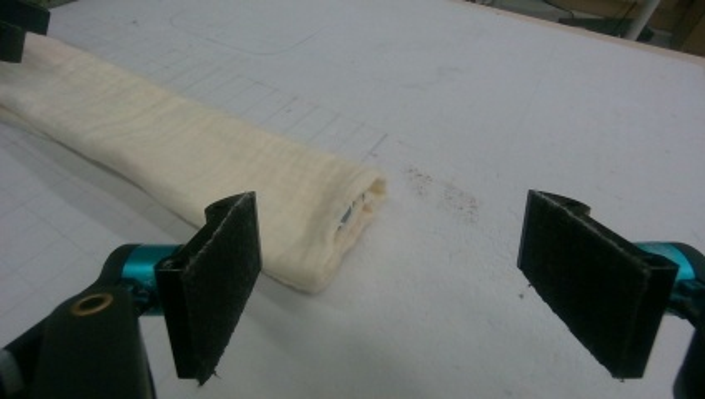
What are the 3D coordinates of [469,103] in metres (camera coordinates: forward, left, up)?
(0.276, -0.090, 0.073)

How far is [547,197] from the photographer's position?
0.09 metres

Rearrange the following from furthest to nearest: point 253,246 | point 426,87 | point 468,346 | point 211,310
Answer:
point 426,87 → point 468,346 → point 253,246 → point 211,310

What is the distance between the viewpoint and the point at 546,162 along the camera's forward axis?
234 millimetres

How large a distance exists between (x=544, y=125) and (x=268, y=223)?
0.21 m

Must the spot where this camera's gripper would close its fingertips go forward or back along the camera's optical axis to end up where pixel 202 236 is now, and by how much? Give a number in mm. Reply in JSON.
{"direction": "back", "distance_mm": 37}

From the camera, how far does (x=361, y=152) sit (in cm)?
23.3

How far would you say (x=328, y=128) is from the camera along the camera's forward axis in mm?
249

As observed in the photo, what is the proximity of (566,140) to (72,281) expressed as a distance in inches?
11.84

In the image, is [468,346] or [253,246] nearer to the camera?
[253,246]

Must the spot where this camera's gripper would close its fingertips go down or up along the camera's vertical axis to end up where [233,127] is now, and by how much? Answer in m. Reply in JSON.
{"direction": "up", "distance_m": 0.049}

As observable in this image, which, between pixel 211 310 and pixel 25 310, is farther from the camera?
pixel 25 310

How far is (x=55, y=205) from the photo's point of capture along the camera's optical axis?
19.5 centimetres

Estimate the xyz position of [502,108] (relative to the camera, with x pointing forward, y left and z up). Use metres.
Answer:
(0.273, -0.114, 0.068)

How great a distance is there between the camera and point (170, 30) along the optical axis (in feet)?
1.13

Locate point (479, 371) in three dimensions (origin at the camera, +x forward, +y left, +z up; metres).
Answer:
(0.146, -0.052, -0.070)

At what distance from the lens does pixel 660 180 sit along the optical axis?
226mm

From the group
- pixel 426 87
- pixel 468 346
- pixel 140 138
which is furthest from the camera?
pixel 426 87

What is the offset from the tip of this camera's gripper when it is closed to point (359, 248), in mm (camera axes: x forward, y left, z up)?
(71, 5, -19)

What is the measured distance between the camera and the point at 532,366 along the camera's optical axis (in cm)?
14.8

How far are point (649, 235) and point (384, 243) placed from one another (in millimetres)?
146

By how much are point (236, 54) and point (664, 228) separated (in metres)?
0.33

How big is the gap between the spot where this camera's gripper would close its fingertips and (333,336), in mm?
68

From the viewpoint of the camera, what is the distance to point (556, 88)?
0.970 ft

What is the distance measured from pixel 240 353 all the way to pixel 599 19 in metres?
2.51

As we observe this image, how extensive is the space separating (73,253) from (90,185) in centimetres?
4.8

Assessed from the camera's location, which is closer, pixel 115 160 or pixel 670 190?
pixel 115 160
